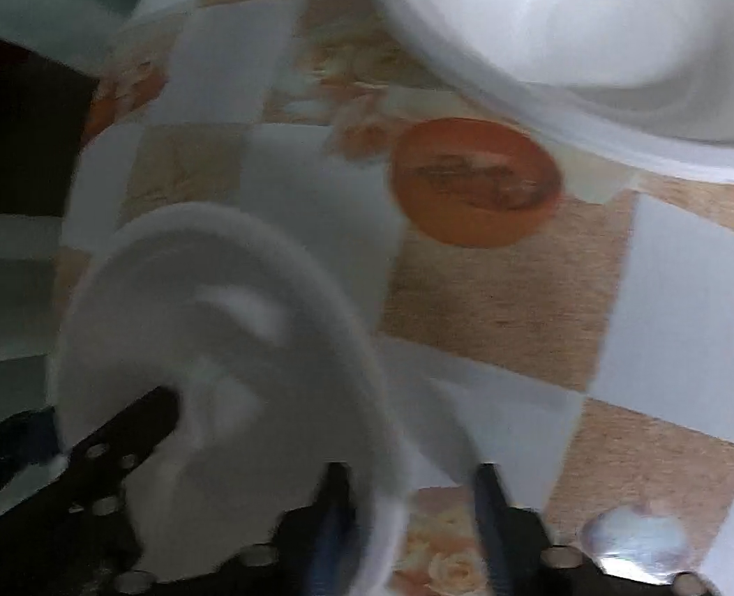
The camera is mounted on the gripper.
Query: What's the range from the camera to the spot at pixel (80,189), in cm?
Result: I'd estimate 19.3cm.
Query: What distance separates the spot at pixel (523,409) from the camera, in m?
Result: Depth: 0.120m.
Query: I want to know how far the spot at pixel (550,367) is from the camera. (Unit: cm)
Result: 11.7cm.
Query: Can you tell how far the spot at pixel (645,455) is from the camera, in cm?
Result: About 10.6cm.
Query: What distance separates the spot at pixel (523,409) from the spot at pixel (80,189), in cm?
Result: ~23.6cm
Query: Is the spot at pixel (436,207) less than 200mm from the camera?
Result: Yes
